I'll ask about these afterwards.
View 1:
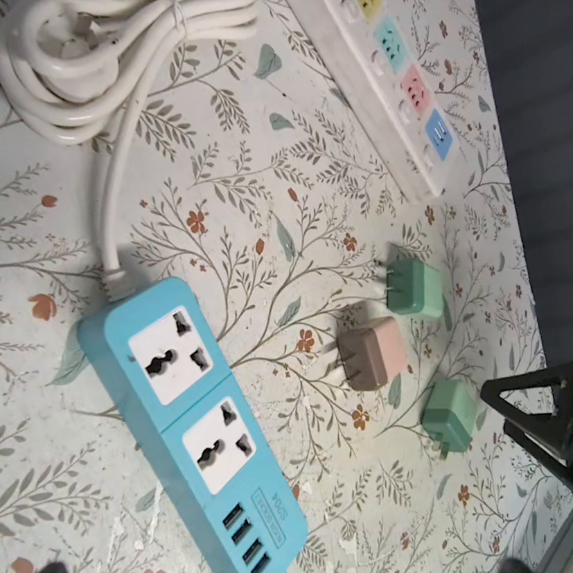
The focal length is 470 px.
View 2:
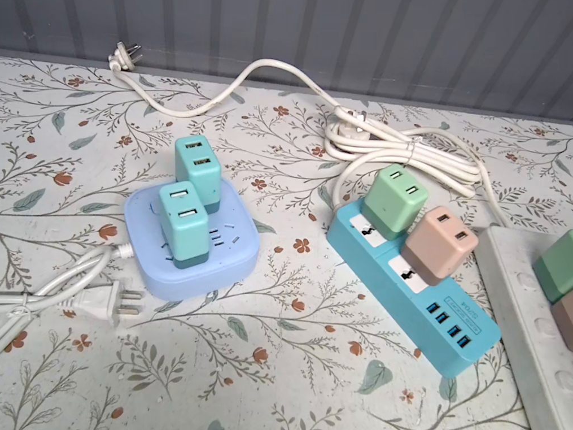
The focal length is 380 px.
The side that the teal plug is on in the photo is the left.
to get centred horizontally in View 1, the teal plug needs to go left.
